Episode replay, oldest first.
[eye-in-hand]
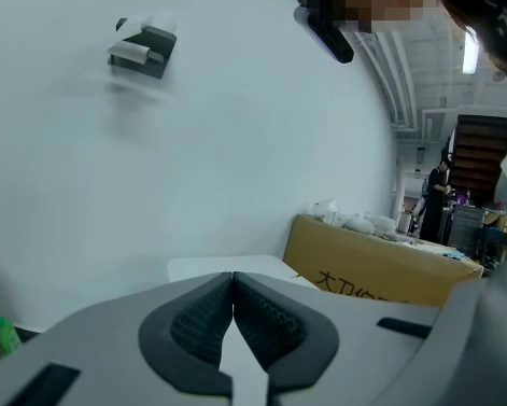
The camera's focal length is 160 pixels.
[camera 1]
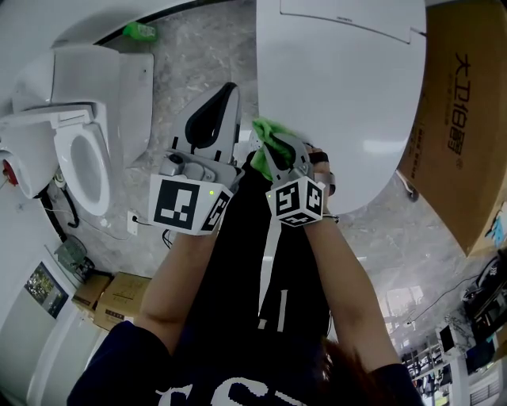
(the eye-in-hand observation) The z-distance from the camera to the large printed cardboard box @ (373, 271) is 52.3 cm.
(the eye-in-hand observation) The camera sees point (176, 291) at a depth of 7.8 cm.
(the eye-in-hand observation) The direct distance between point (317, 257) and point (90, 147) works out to 95.2 cm.
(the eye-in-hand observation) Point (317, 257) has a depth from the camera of 72.3 cm.
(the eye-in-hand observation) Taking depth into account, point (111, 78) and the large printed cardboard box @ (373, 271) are 108.6 cm apart.
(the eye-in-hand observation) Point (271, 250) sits 82.2 cm from the camera.
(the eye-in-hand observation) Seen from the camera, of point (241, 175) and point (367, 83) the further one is point (367, 83).
